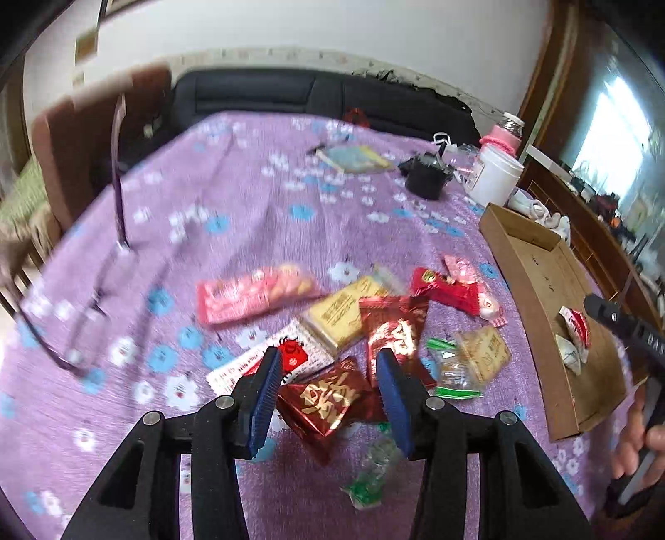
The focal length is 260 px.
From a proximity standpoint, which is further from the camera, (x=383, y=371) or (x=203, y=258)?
(x=203, y=258)

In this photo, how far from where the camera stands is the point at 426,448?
0.06 metres

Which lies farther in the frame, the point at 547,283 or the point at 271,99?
the point at 271,99

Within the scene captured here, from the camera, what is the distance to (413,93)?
106.8 cm

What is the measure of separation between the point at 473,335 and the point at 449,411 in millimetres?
120

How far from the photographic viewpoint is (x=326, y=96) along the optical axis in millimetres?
1048

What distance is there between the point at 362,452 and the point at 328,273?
0.14 m

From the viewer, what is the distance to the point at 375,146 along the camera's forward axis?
0.43 m

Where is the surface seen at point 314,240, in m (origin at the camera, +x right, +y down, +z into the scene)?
(-0.013, -0.043, 0.235)

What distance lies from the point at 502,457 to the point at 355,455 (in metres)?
0.10

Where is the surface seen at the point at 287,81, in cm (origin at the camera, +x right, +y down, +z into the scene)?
(-21.6, -107.0, 100.2)

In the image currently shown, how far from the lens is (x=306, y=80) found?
3.314ft

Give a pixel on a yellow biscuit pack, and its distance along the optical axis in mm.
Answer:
(341, 316), 178 mm

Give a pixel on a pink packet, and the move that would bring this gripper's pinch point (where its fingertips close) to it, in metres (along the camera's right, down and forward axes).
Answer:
(254,297), offset (-0.051, -0.027, 0.040)

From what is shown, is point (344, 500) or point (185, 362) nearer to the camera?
point (344, 500)

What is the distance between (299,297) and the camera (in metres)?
0.19

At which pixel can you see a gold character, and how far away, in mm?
(328, 399), 123 mm

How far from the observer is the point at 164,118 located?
3.289 ft

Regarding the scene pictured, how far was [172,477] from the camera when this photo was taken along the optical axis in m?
0.05

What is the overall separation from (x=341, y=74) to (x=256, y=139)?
3.726ft
